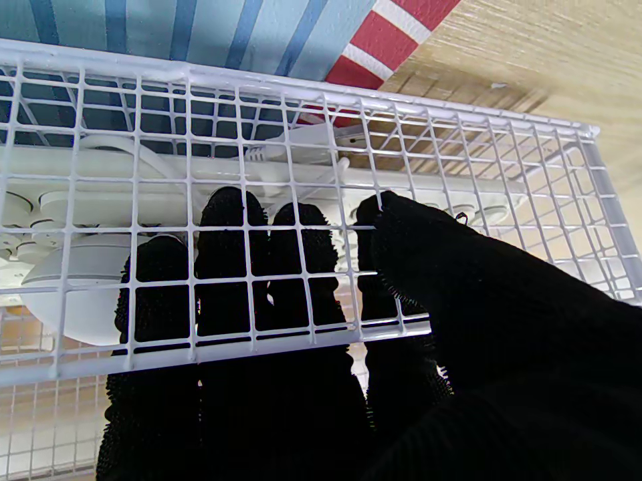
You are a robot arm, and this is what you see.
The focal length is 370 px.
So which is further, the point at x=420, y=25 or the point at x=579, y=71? The point at x=579, y=71 is further.
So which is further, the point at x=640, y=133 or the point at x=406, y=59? The point at x=640, y=133 is further.
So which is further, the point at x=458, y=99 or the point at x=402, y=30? The point at x=458, y=99 is further.
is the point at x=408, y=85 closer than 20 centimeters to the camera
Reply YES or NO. YES
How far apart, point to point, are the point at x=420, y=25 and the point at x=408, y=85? Close to 3.0 centimeters.
